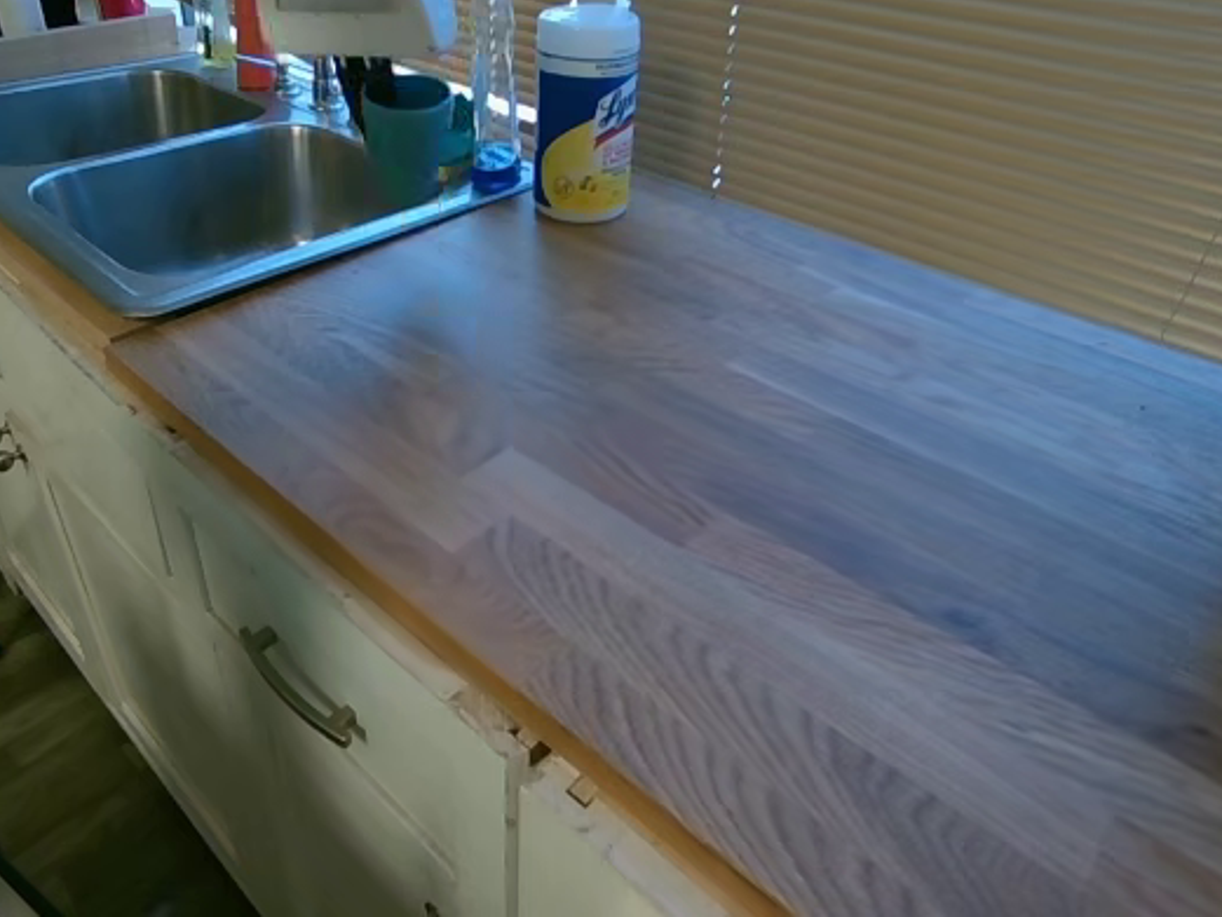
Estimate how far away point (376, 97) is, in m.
0.844
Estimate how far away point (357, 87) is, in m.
0.849
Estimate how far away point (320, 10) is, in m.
0.813
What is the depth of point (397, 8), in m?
0.771
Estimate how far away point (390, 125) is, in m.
0.868
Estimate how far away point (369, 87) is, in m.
0.842
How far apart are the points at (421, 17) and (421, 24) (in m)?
0.007
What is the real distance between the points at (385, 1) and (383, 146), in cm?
14.0
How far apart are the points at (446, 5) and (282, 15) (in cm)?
16.8
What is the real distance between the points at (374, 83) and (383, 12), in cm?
7.2
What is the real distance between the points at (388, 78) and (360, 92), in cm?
3.1
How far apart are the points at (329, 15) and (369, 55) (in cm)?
4.7
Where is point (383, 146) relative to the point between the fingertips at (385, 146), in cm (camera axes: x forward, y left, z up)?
-1.4, 0.0, -0.3
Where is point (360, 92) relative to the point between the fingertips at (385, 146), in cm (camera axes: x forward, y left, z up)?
-3.6, 1.9, 4.1
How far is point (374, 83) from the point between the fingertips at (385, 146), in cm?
6.8
